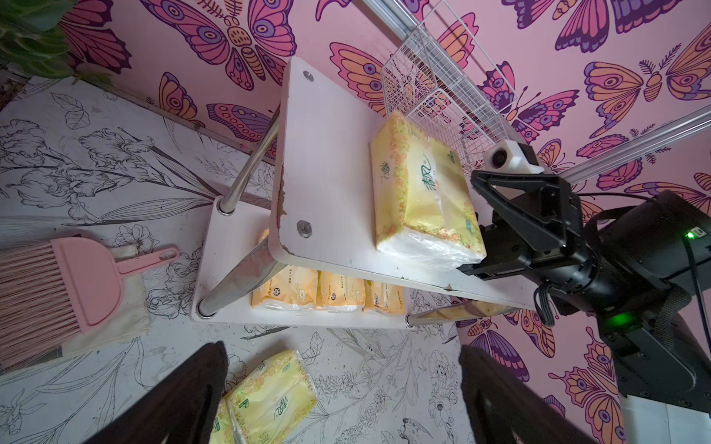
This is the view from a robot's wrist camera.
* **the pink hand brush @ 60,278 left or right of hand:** left
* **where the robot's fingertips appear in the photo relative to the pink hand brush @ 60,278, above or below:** below
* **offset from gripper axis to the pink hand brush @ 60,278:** 36.2cm left and 12.0cm down
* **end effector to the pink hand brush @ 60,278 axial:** 18.8cm
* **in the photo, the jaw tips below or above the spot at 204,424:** above
